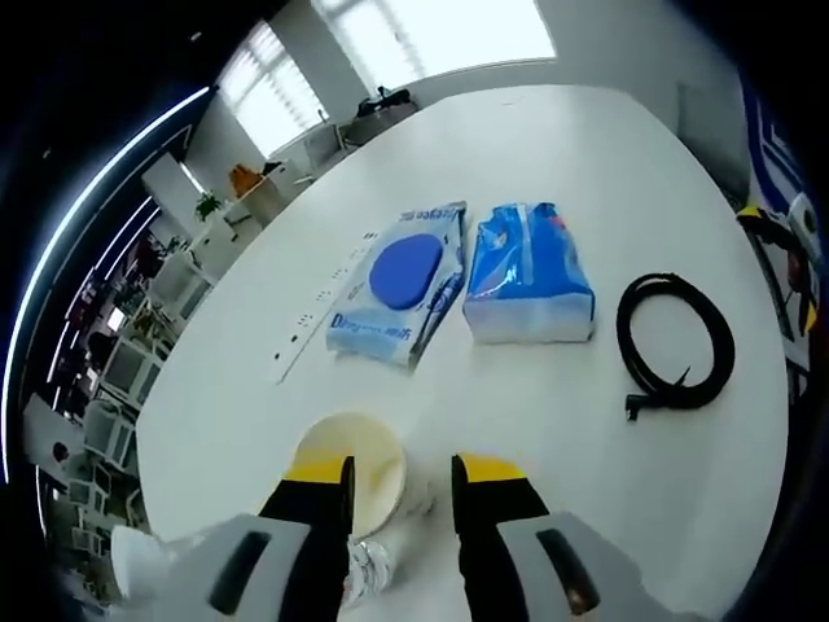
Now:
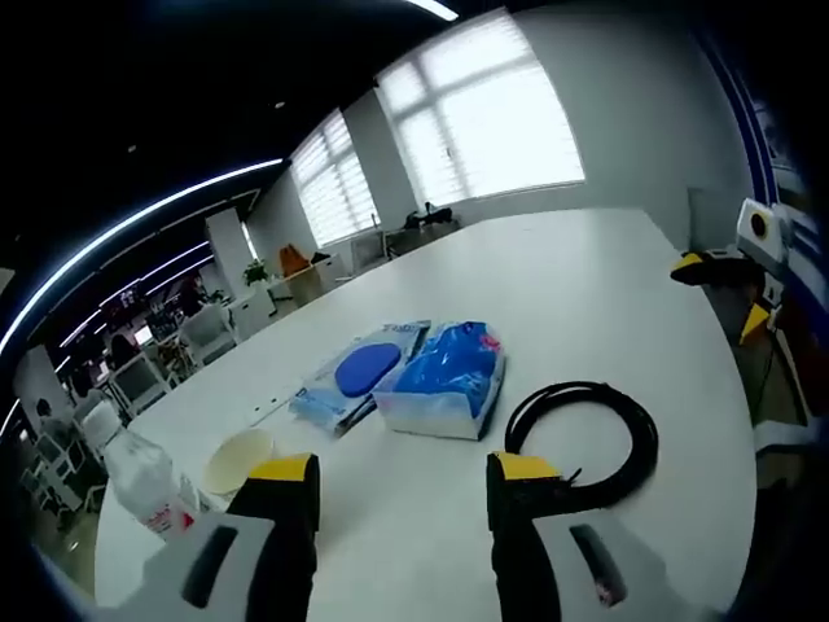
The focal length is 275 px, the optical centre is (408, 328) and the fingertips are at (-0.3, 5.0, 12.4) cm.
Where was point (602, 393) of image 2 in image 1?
[678, 286]
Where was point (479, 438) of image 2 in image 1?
[588, 339]
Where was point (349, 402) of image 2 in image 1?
[406, 318]
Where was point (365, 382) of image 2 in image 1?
[416, 289]
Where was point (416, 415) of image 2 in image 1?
[518, 322]
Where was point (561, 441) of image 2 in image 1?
[660, 339]
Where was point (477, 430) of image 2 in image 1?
[588, 331]
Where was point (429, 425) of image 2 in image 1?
[534, 332]
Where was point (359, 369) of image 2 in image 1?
[399, 274]
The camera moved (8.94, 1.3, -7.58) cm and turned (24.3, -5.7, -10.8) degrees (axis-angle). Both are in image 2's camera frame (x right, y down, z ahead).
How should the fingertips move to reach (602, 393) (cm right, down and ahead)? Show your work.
Match in image 1: (678, 286)
Lens distortion: too large to triangulate
Estimated depth ≈ 20.2 cm
Right of the camera ≈ 18.0 cm
Down from the camera ≈ 6.0 cm
From the fingertips = (right, down, depth) − fingertips = (18.0, 6.0, 20.2) − (-0.3, 5.0, 12.4) = (18.3, 1.0, 7.8) cm
Between the fingers? no
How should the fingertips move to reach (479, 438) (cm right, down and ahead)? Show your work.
Match in image 1: (588, 339)
Lens distortion: too large to triangulate
Estimated depth ≈ 22.8 cm
Right of the camera ≈ 6.4 cm
Down from the camera ≈ 9.9 cm
From the fingertips = (right, down, depth) − fingertips = (6.4, 9.9, 22.8) − (-0.3, 5.0, 12.4) = (6.7, 4.9, 10.4) cm
Between the fingers? no
